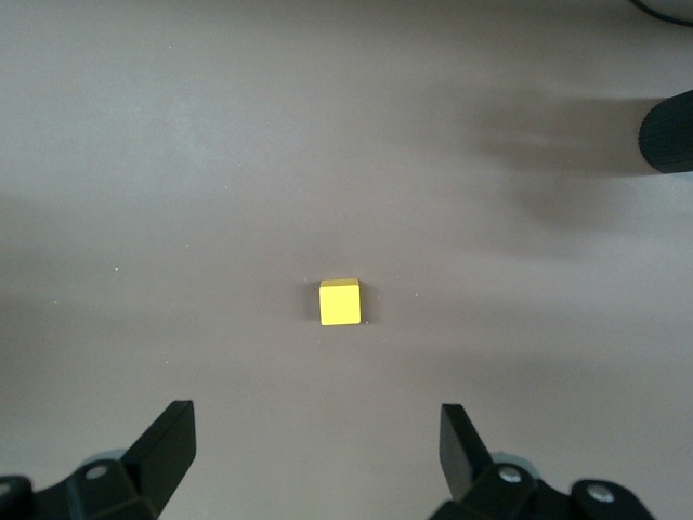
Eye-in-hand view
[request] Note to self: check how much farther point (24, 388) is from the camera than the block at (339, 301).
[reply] 7.9 centimetres.
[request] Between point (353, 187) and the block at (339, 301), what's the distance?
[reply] 15.1 centimetres.
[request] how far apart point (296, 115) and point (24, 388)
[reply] 55.3 centimetres.
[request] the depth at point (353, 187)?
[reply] 55.4 centimetres.
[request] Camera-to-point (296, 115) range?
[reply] 54.2 centimetres.
